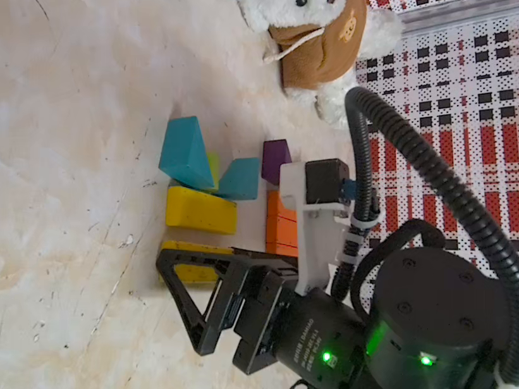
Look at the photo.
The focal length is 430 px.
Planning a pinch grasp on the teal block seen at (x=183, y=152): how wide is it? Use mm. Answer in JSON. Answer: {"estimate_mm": 38}
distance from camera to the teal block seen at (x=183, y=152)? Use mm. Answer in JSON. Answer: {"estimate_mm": 333}
